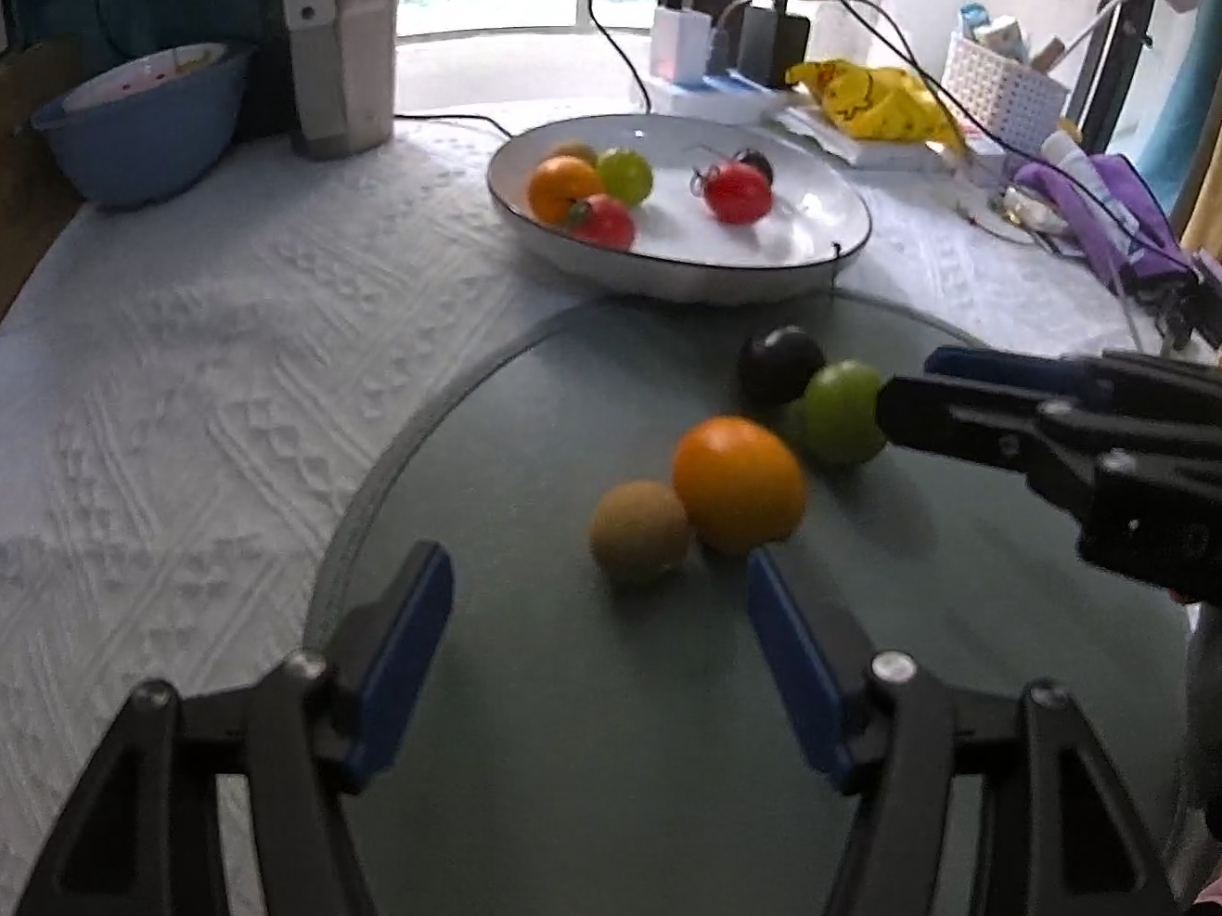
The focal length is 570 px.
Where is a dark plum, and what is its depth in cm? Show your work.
Position in the image: (777, 364)
Edges: (764, 334), (791, 402)
Apparent size = sqrt((791 - 764)**2 + (402 - 334)**2) = 73 px
Physical size ~ 2.3 cm
Depth = focal length * physical size / apparent size = 570 * 2.3 / 73 = 18.0 cm
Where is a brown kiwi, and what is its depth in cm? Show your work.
Position in the image: (641, 532)
Edges: (613, 488), (662, 577)
Apparent size = sqrt((662 - 613)**2 + (577 - 488)**2) = 102 px
Physical size ~ 2.4 cm
Depth = focal length * physical size / apparent size = 570 * 2.4 / 102 = 13.4 cm
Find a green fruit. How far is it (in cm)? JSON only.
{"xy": [842, 411], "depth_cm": 14.9}
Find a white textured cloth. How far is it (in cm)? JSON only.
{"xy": [181, 368], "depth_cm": 17.8}
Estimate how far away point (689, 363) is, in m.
0.198
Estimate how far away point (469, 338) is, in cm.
20.2
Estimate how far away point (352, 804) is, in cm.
9.6
